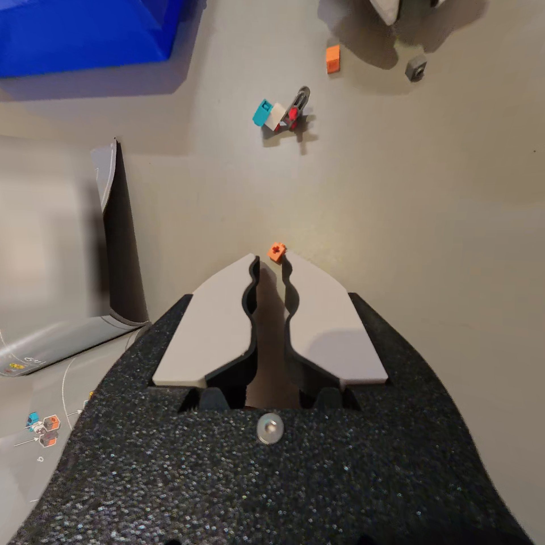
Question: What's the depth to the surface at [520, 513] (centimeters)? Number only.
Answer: 10.3

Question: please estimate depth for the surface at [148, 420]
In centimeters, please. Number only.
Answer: 5.4

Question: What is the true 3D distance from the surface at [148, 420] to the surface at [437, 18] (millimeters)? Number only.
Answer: 248

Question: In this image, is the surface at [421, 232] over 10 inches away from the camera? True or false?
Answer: false

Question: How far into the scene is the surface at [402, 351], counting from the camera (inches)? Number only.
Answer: 2.8

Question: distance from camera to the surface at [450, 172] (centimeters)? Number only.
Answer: 12.8

